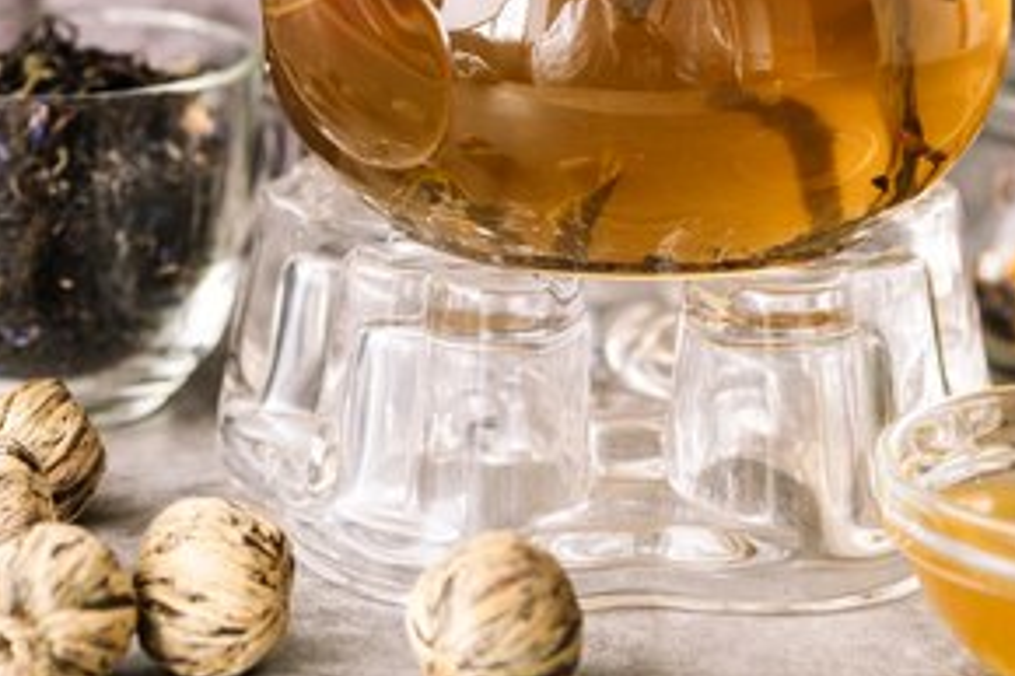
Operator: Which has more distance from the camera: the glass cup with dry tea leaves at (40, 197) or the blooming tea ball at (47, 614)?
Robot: The glass cup with dry tea leaves is more distant.
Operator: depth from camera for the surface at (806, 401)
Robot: Depth: 0.772m.
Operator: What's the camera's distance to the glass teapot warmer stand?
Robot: Depth: 0.775m.
